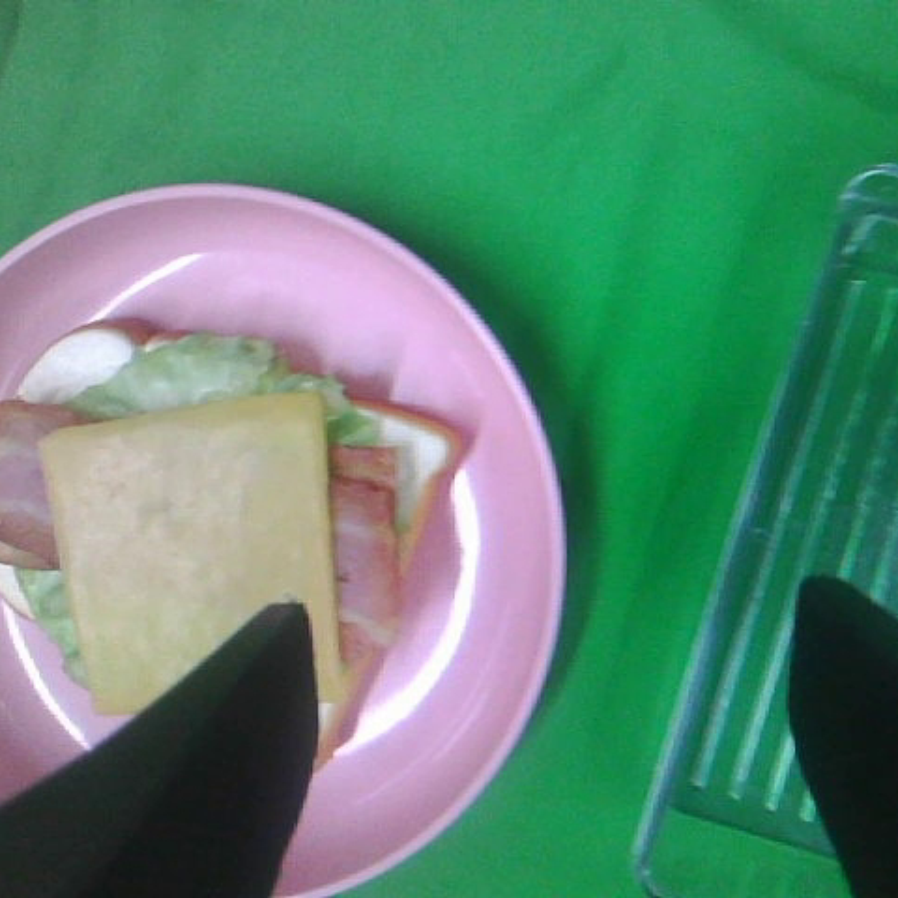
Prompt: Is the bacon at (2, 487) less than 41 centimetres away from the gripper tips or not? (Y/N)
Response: Y.

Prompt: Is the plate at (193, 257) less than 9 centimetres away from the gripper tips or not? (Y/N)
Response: N.

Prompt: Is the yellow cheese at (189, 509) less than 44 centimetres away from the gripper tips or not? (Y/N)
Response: Y.

